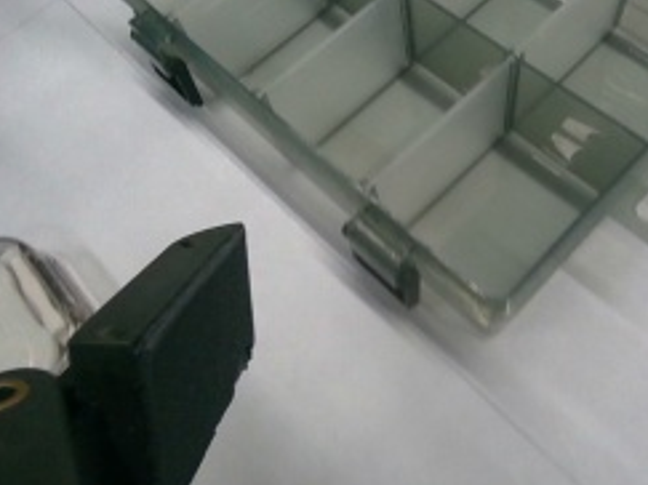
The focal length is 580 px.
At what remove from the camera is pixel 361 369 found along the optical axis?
0.606 feet

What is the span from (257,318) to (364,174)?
0.206ft

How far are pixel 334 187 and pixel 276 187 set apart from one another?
48mm

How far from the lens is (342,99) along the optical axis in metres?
0.207

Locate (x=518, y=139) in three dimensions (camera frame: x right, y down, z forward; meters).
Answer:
(0.070, -0.037, 0.199)

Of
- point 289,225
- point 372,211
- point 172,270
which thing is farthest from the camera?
point 289,225

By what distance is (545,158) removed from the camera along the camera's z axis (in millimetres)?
195

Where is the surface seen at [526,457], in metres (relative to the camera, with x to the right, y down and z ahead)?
(0.059, 0.063, 0.163)

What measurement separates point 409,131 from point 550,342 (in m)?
0.092

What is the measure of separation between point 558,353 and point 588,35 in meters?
0.113

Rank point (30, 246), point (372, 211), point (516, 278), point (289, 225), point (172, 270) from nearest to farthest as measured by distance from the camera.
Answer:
point (172, 270) → point (372, 211) → point (516, 278) → point (289, 225) → point (30, 246)

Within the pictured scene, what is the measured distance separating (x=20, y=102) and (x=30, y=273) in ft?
0.306

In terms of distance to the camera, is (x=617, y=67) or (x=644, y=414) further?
(x=617, y=67)

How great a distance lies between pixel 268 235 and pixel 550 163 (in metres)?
0.103

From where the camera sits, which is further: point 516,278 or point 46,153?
point 46,153

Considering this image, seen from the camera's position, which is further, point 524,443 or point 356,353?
point 356,353

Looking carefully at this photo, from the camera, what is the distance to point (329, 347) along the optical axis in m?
0.190

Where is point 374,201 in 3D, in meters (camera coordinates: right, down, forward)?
(0.014, -0.011, 0.157)

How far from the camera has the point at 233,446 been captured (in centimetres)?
18.5

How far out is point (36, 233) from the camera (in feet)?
0.765

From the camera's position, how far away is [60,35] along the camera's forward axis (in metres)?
0.272

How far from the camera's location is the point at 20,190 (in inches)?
9.56

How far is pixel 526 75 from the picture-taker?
0.169 metres
